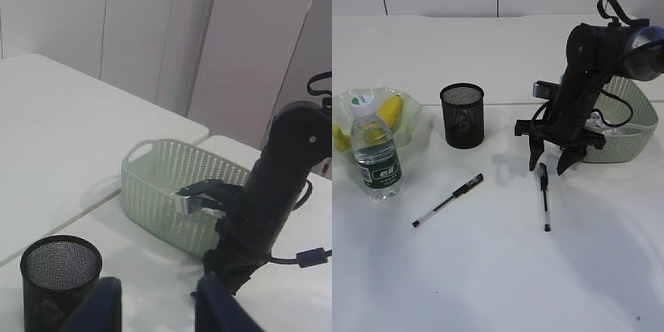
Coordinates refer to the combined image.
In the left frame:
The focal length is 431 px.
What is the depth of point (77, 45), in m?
1.40
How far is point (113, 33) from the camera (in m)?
1.52
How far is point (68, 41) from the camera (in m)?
1.36
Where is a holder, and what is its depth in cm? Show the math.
Position in the image: (59, 282)
Edges: (24, 313), (83, 239)
Size in the image = sqrt((83 - 24)**2 + (313 - 239)**2) = 95 px
Real size ~ 10.0 cm
Depth = focal length * real size / size in the image = 431 * 10.0 / 95 = 45.4 cm
